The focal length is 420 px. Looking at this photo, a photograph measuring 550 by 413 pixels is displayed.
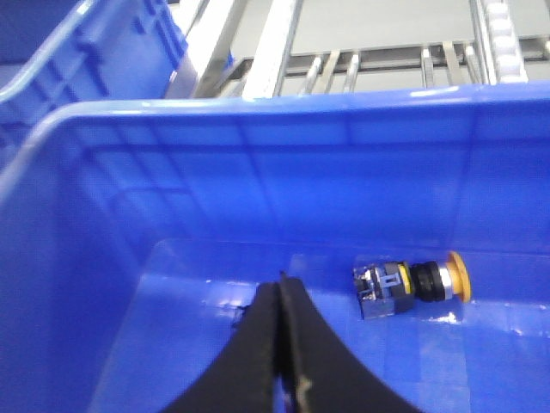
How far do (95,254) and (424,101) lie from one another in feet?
0.85

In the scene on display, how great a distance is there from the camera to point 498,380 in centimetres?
27.6

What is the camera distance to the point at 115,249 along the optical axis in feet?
1.15

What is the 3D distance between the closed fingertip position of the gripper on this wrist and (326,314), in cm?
21.9

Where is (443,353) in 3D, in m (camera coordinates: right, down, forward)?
(0.114, 0.107, 0.292)

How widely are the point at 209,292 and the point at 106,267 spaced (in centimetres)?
8.5

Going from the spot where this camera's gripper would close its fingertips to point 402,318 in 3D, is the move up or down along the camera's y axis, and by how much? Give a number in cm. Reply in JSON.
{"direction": "down", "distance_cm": 5.7}

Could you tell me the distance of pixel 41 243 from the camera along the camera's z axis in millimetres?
278

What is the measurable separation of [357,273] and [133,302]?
0.644 feet

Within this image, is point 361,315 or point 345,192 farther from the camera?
point 361,315

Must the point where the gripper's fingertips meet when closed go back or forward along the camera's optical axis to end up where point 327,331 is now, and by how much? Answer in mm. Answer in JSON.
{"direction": "back", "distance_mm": 31}

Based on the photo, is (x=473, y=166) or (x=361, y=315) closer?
(x=473, y=166)

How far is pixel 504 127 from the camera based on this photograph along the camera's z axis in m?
0.23

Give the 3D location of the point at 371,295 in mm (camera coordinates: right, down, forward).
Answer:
(65, 69, 297)

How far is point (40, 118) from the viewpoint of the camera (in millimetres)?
350

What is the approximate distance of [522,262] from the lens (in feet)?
1.04

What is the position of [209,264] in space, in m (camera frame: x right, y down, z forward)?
(-0.062, 0.060, 0.375)

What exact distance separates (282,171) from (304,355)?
0.716ft

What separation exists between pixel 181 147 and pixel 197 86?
274 mm

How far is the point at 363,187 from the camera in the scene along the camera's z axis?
0.29 m

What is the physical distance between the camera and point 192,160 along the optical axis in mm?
300

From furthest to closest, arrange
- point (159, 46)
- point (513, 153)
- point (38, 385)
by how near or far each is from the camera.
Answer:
point (159, 46) > point (38, 385) > point (513, 153)

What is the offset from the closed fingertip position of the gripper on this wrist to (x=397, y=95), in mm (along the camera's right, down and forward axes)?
(65, -89, 117)

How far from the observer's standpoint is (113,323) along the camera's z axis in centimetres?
34.6

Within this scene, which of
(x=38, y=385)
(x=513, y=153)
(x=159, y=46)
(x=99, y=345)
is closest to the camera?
(x=513, y=153)

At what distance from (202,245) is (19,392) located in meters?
0.17
